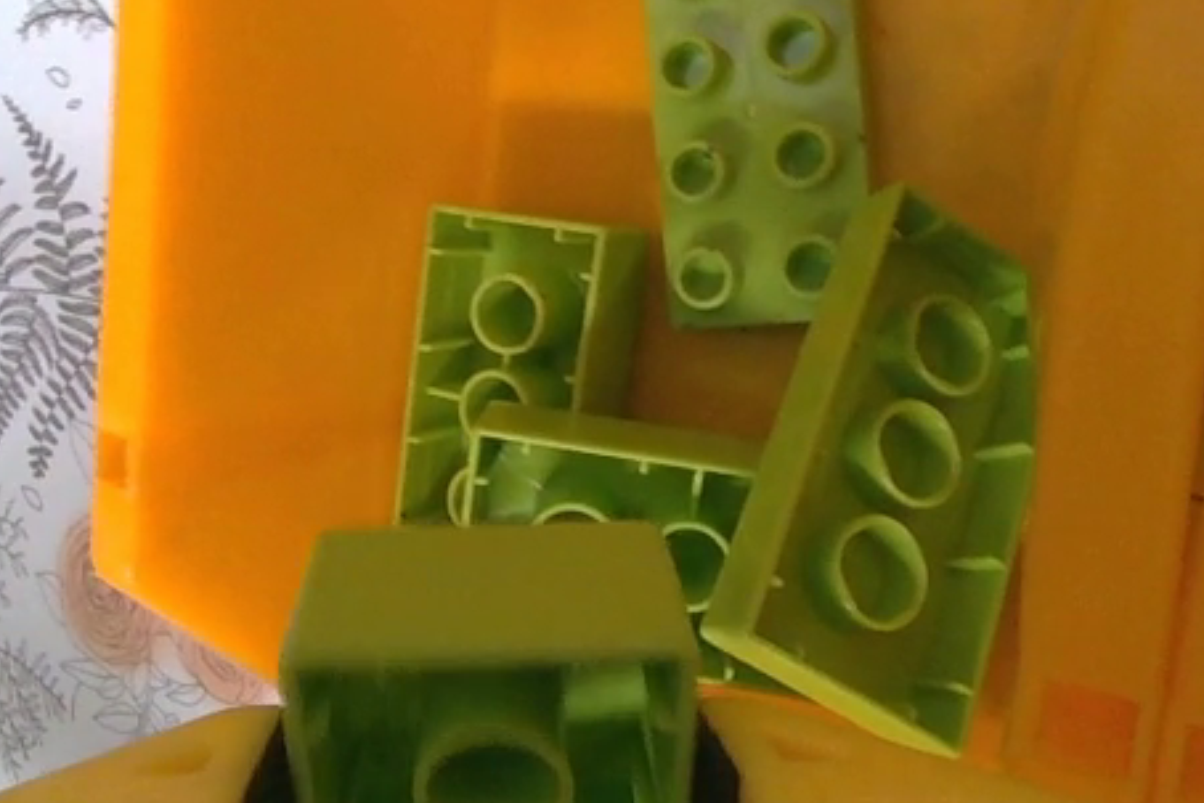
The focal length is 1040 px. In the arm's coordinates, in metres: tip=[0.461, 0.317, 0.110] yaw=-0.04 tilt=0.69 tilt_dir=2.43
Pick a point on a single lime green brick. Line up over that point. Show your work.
Single lime green brick: pixel (486, 767)
Spot straight below the gripper: (490, 748)
Error right in the image ~ 0.001 m
Error up in the image ~ -0.001 m
Image right, in the arm's axes = (cos(yaw), sin(yaw)) = (cos(-0.04), sin(-0.04)) = (0.999, -0.040)
Image up, in the arm's axes = (-sin(yaw), cos(yaw)) = (0.040, 0.999)
Move = error right * image right + error up * image up = 0.001 * (0.999, -0.040) + (-0.001) * (0.040, 0.999) = (0.001, -0.001) m
New position = tip + move = (0.461, 0.317) + (0.001, -0.001) = (0.462, 0.316) m
Length of the move = sqrt(0.001**2 + (-0.001)**2) = 0.001 m
Lined up to begin with (within 0.02 m)? 0.001 < 0.02, so yes
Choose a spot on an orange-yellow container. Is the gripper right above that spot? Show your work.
Orange-yellow container: pixel (285, 117)
Spot straight below the gripper: (490, 748)
Error right in the image ~ -0.054 m
Error up in the image ~ 0.068 m
Image right, in the arm's axes = (cos(yaw), sin(yaw)) = (cos(-0.04), sin(-0.04)) = (0.999, -0.040)
Image up, in the arm's axes = (-sin(yaw), cos(yaw)) = (0.040, 0.999)
Move = error right * image right + error up * image up = -0.054 * (0.999, -0.040) + 0.068 * (0.040, 0.999) = (-0.051, 0.070) m
New position = tip + move = (0.461, 0.317) + (-0.051, 0.070) = (0.410, 0.387) m
Length of the move = sqrt((-0.051)**2 + 0.070**2) = 0.087 m
Lined up (within 0.02 m)? 0.087 >= 0.02, so no
